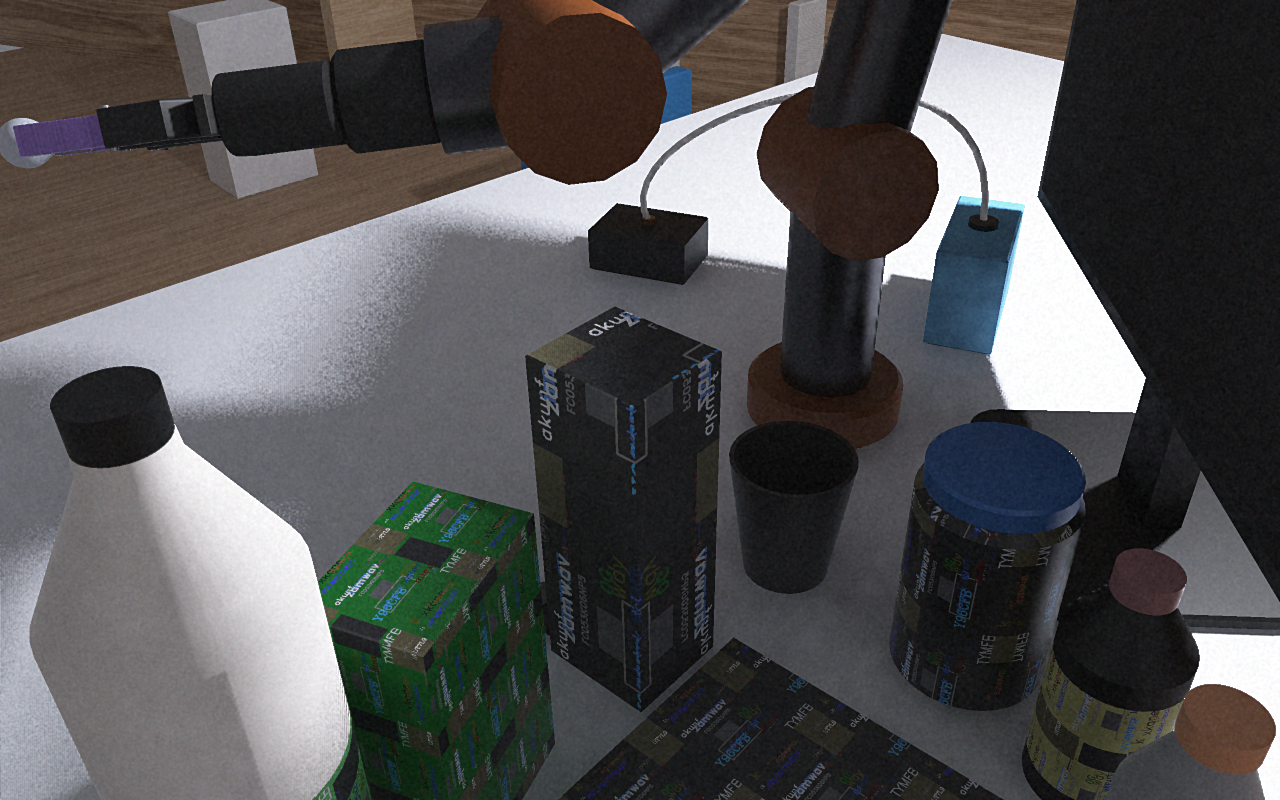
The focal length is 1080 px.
**Is the monitor at pixel (1176, 292) nearer to the point the photo was taken from than the bottle at pixel (1111, 678)?
A) Yes
B) No**
B

**whats closer to the camera the box at pixel (444, 648) or the surface at (897, 371)
A) the box at pixel (444, 648)
B) the surface at (897, 371)**
A

**Is the surface at (823, 685) at a shallower depth than the surface at (1274, 404)?
A) Yes
B) No**
B

**I need to know which of the surface at (36, 165) and the surface at (908, 475) is farther from the camera.
A) the surface at (36, 165)
B) the surface at (908, 475)**
B

**Estimate how far from the lens the surface at (594, 799) is.
A) 0.244m
B) 0.362m
C) 0.536m**
C

**Next, the distance between the box at pixel (444, 648) and the surface at (897, 371).
A) 0.132m
B) 0.496m
C) 0.963m
D) 0.255m**
B

**Estimate the distance from the camera to the surface at (790, 360).
A) 0.805m
B) 0.191m
C) 0.093m
D) 0.392m**
A

**How much distance lies between the monitor at pixel (1176, 292) and the surface at (594, 799), point to point?
A) 0.446m
B) 0.239m**
A

